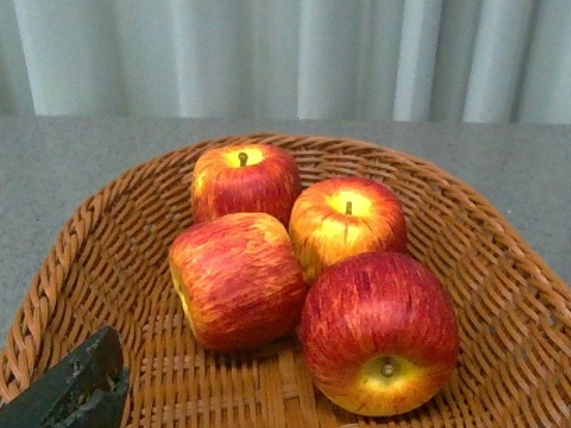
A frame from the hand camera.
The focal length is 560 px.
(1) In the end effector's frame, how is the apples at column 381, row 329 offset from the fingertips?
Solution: right: 2.6 cm, then down: 8.1 cm, then forward: 9.2 cm
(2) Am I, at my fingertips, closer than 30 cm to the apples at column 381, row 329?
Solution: yes
